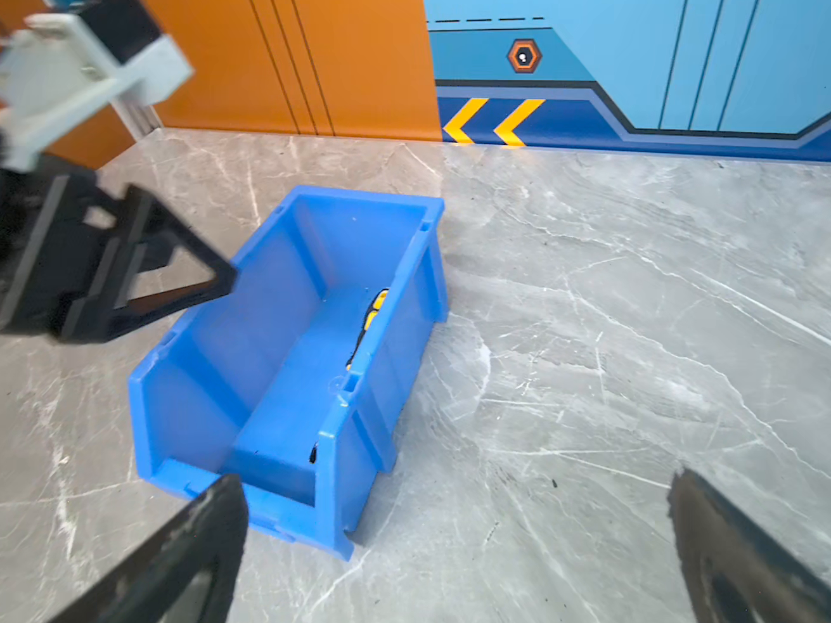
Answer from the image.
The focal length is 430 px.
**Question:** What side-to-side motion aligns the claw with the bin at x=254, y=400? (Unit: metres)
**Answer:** 0.174 metres left

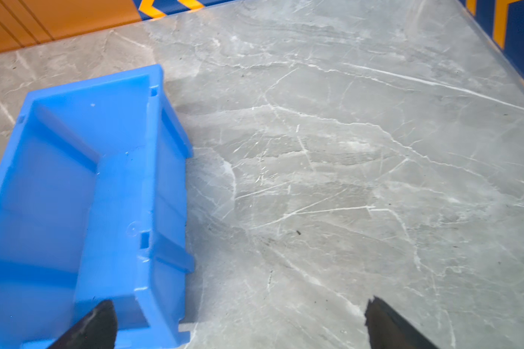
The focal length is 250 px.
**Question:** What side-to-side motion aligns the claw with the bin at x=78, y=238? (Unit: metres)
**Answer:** 0.192 metres left

